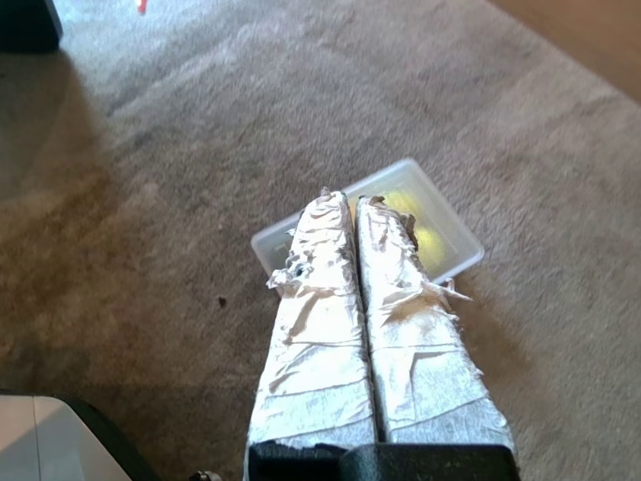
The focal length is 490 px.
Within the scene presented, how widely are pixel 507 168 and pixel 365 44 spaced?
354 mm

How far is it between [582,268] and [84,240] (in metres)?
0.765

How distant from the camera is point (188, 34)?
3.040 ft

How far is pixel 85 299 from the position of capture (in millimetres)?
710

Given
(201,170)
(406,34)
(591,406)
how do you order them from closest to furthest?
(591,406) < (201,170) < (406,34)

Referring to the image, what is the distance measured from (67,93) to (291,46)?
1.364 ft

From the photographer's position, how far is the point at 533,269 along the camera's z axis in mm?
747

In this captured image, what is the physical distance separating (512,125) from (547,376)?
0.426 m

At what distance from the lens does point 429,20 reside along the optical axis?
3.135 feet

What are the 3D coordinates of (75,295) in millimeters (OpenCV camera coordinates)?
(-361, 81, 712)

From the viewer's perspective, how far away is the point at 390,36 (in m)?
0.935

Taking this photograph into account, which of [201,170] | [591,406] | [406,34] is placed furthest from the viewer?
[406,34]

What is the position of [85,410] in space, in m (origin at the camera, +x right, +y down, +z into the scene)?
(-0.209, 0.151, 0.428)

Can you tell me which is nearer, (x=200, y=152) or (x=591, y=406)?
(x=591, y=406)

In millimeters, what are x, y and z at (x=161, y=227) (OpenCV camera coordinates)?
(-250, -20, 759)

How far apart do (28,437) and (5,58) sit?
78.5cm

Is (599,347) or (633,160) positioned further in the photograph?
(633,160)

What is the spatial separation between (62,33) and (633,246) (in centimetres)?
106.6

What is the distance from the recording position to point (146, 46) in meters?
0.913

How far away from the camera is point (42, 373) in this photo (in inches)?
26.24

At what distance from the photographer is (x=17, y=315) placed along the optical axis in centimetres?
69.8

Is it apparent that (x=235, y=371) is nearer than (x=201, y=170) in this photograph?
Yes

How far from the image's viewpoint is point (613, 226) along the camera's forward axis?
2.575ft
